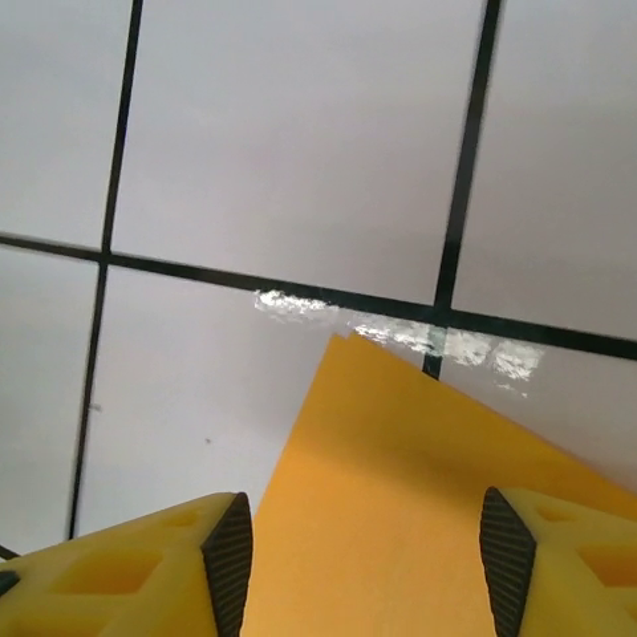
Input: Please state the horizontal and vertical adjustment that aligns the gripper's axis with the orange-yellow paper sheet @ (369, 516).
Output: Move 1 millimeter to the right and 20 millimeters down.
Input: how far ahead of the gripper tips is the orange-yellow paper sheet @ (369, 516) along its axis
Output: 19 millimeters.
